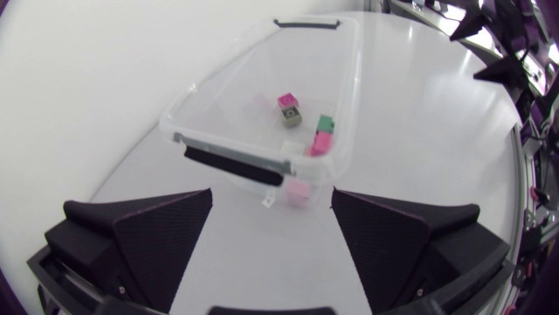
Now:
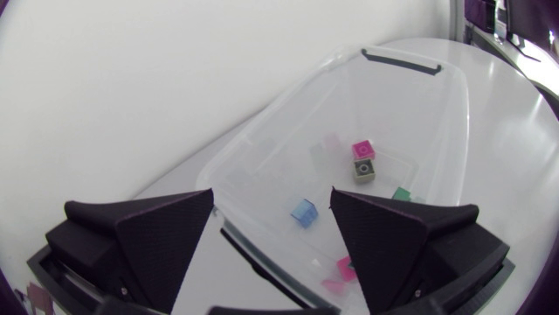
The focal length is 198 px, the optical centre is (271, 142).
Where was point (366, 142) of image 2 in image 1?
[288, 94]
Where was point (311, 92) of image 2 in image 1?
[236, 55]
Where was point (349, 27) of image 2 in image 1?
[267, 10]
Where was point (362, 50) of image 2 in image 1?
[275, 20]
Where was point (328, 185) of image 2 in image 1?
[264, 134]
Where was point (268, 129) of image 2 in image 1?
[207, 82]
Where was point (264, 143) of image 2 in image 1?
[205, 93]
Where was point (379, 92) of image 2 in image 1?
[293, 52]
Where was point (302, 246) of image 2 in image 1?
[254, 186]
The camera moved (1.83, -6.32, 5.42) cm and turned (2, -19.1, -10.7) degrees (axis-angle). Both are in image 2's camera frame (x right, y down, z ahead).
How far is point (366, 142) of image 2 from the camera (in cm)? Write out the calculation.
Same point in image 1: (288, 94)
Lens distortion: too large to triangulate
Depth ~ 31.0 cm
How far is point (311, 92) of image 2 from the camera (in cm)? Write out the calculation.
Same point in image 1: (236, 55)
Lens distortion: too large to triangulate
Depth ~ 22.9 cm
